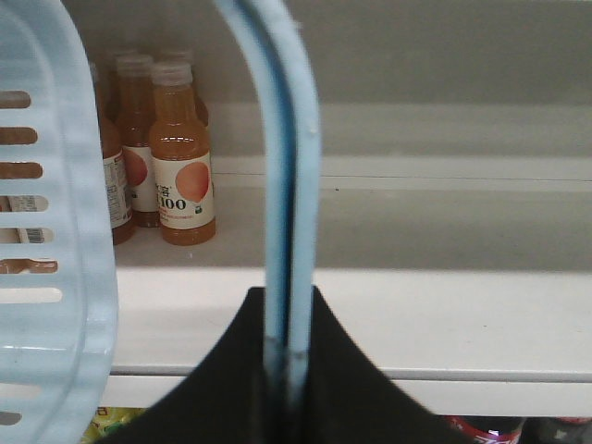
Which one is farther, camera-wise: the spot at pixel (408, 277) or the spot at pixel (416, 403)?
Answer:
the spot at pixel (408, 277)
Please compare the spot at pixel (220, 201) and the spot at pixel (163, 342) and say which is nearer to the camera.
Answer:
the spot at pixel (163, 342)
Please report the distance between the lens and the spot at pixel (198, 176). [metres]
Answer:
approximately 0.519 meters
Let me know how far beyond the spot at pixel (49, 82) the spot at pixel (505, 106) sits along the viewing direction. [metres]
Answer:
approximately 0.400 meters
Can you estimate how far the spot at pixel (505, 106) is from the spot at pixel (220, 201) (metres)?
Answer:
approximately 0.406 meters
